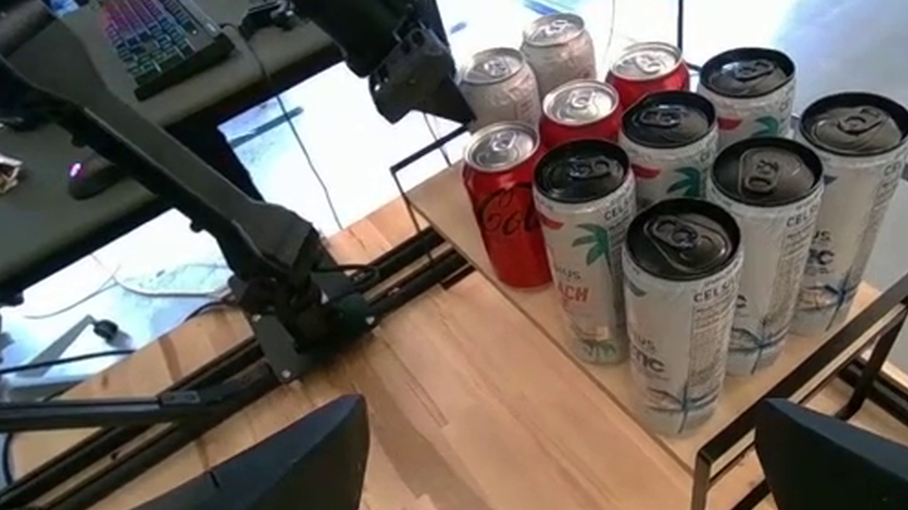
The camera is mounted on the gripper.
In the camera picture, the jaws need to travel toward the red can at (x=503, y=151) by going up.
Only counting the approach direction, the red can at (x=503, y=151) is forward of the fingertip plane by 13.0 inches.
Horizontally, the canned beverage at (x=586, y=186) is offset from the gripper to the right.
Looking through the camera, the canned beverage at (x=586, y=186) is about 12.8 inches away.
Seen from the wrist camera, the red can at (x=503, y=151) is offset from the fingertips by 0.9 inches to the left.
